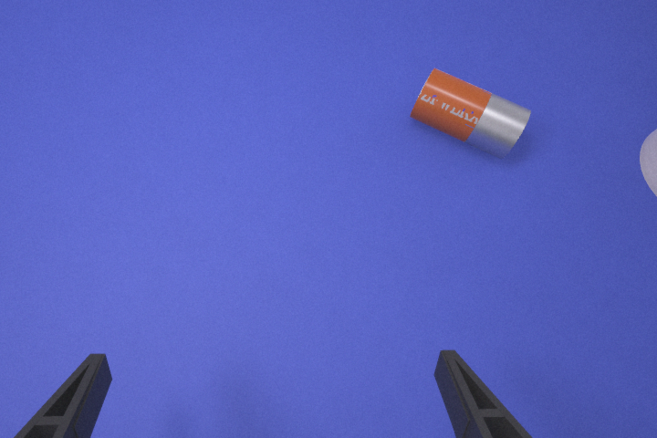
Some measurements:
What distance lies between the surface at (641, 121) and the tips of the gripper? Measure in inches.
Around 9.2 inches.

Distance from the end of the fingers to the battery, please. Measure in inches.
Around 5.8 inches.

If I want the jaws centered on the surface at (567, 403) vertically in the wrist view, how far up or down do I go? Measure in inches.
Down: 2.0 inches.

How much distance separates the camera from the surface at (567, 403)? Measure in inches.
Around 7.4 inches.

